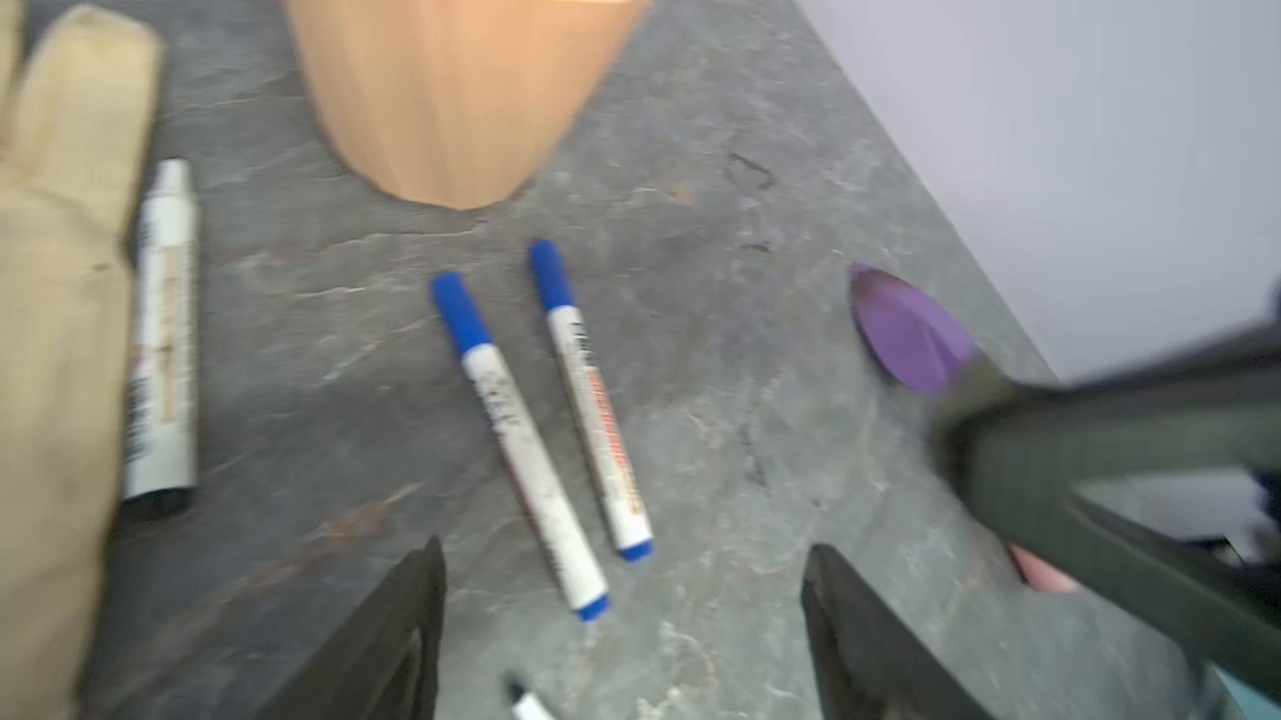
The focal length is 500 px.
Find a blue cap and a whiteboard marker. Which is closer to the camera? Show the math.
Blue cap: at (451, 294), depth ≈ 21.0 cm
Whiteboard marker: at (536, 479), depth ≈ 19.0 cm
Compare the depths: 19.0 < 21.0
Answer: whiteboard marker
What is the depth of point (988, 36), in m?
0.460
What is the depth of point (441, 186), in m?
0.216
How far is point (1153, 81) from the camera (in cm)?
38.7
